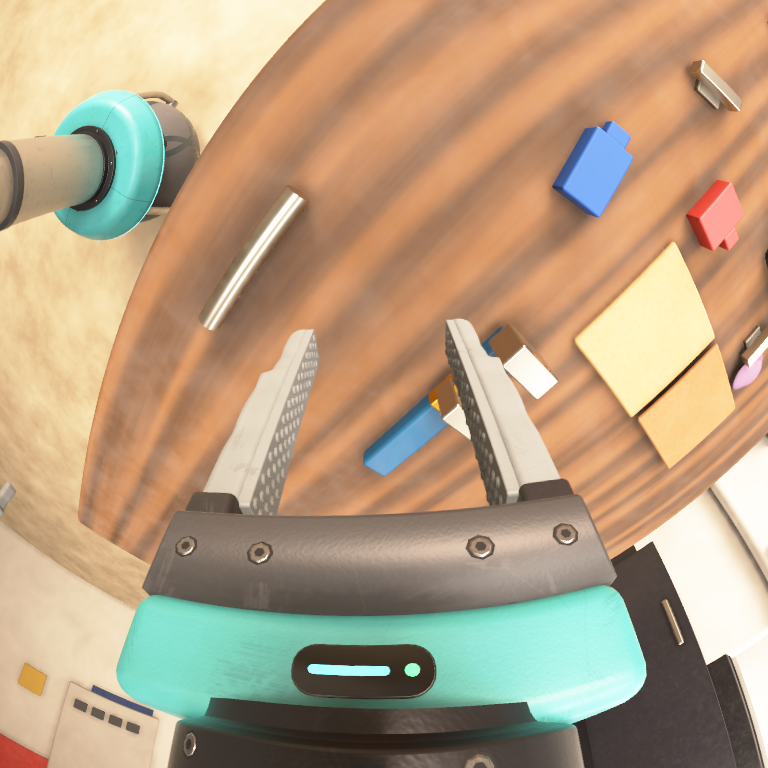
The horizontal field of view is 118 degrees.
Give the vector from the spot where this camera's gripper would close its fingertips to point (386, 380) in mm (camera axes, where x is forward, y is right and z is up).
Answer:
(113, 3, -17)

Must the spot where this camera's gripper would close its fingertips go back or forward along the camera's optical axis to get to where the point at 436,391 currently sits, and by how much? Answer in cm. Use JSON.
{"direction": "forward", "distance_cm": 9.3}

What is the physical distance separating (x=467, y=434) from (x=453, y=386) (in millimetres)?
34

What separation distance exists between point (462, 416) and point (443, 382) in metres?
0.04

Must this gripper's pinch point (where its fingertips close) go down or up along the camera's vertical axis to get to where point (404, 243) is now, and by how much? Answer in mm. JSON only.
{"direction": "up", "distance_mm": 70}

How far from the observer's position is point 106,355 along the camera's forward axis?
3.969 feet

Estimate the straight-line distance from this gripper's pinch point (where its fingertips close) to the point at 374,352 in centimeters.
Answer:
10.0

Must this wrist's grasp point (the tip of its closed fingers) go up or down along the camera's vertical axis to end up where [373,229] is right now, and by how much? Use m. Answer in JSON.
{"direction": "up", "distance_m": 0.077}

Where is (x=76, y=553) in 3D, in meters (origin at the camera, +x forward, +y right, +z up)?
(2.234, -2.707, -1.492)

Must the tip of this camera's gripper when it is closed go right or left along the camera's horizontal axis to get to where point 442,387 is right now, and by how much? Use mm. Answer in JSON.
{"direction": "right", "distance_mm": 42}

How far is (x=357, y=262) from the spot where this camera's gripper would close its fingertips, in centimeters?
8.8

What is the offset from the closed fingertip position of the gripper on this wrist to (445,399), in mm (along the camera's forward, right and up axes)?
(77, 42, -30)

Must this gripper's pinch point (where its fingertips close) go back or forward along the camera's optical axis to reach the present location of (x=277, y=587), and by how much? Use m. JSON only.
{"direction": "back", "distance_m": 0.116}

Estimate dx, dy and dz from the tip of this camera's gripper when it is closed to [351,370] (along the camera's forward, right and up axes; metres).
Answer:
(0.108, -0.023, -0.010)

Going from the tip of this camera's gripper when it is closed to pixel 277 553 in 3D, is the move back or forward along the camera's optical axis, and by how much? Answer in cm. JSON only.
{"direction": "back", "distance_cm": 11.1}

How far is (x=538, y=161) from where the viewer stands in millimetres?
192

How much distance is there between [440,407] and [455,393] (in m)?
0.01

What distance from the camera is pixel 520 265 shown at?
231mm

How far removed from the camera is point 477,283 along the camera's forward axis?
0.24 meters

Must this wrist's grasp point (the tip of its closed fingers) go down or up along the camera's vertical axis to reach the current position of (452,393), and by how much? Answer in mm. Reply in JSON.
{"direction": "down", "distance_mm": 26}
